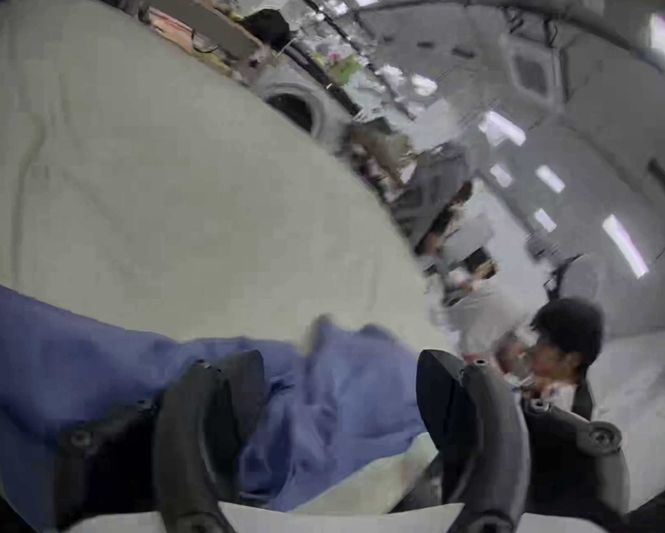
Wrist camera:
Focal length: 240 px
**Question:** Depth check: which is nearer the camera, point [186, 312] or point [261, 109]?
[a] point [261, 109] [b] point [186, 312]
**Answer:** b

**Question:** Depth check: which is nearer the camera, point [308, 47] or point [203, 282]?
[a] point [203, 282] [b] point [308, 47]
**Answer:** a

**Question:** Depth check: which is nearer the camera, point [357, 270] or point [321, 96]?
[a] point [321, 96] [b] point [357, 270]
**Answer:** b

